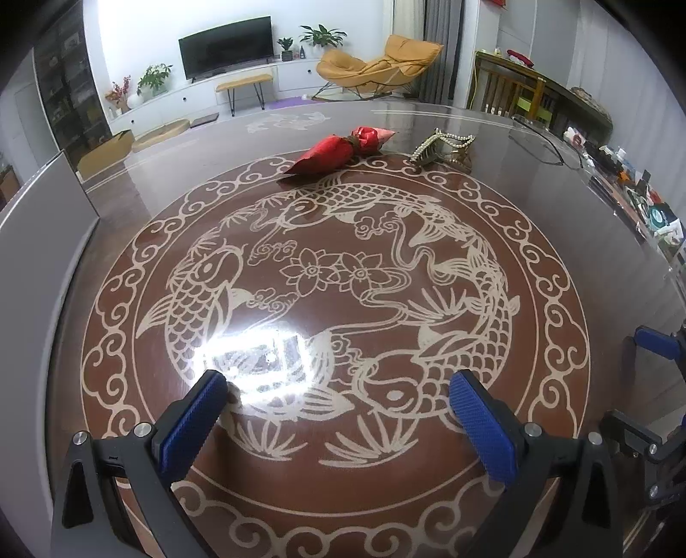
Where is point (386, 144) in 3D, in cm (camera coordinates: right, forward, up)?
(5.6, 25.6, 17.3)

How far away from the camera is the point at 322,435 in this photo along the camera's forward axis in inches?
4.23

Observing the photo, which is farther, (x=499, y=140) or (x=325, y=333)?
(x=499, y=140)

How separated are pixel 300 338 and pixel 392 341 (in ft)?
0.154

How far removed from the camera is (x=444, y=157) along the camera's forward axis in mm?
235

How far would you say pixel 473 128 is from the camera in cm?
31.8

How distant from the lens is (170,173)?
0.247 m

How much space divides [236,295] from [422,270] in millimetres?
114

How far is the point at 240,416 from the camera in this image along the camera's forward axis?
0.112 meters

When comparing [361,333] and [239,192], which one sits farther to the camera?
[239,192]

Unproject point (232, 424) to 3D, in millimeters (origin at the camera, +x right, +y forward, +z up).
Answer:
(-49, 109, -59)

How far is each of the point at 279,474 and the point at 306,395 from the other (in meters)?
0.040

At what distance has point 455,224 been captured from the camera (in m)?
0.181

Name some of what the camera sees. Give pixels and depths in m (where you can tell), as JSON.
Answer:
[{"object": "grey panel", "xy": [38, 224]}, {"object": "fish-pattern table", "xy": [129, 205], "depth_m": 0.219}, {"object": "red wrapped pouch", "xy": [343, 153], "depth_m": 0.214}]

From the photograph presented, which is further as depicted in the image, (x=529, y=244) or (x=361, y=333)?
(x=529, y=244)

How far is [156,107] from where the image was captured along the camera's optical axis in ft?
5.506

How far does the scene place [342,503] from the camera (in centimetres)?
9.0

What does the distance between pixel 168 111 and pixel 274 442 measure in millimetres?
3074
